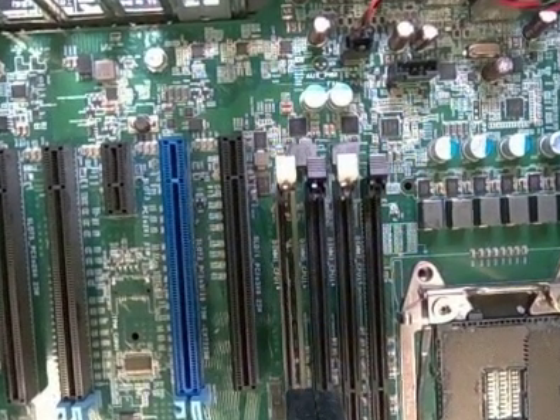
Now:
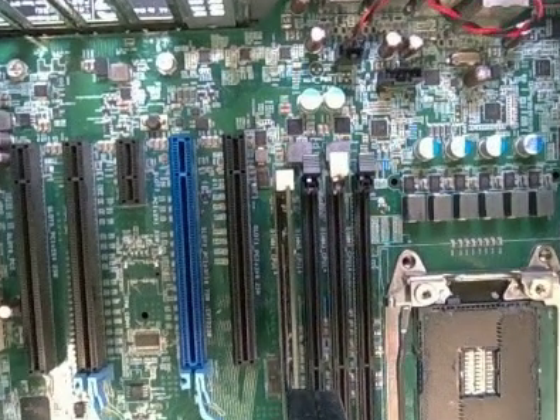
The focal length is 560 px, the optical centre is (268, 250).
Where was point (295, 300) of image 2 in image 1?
[301, 317]
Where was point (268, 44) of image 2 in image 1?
[267, 37]
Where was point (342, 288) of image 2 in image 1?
[352, 304]
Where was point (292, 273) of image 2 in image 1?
[298, 288]
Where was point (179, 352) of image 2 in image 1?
[173, 377]
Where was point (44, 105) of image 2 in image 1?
[23, 107]
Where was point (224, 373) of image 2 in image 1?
[223, 400]
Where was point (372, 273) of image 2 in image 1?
[384, 286]
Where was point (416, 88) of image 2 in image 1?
[430, 83]
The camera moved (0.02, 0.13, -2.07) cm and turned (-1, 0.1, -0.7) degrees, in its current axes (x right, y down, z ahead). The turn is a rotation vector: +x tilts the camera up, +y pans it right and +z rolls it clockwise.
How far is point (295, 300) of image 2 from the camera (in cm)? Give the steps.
In image 1: (301, 317)
Lens distortion: small
Corrected for the turn = (301, 317) rotated by (1, -0.1, 0.7) degrees = (299, 307)
Shift in y = 307 - 300 = 7 px, too small to triangulate
Depth by eye ~ 22.6 cm
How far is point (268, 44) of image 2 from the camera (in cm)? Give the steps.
In image 1: (267, 37)
Lens distortion: small
Corrected for the turn = (267, 37) rotated by (1, -0.1, 0.7) degrees = (269, 26)
Shift in y = 26 - 44 = -18 px
Pixels from centre = 26 - 250 = -224 px
Depth = (focal length * move down - pixels from centre * move ahead) / shift = (560 * 0.13 - (-224) * (-2.07)) / (-18) = (72.8 - 463.68) / (-18) = -390.88 / (-18) = 21.7 cm
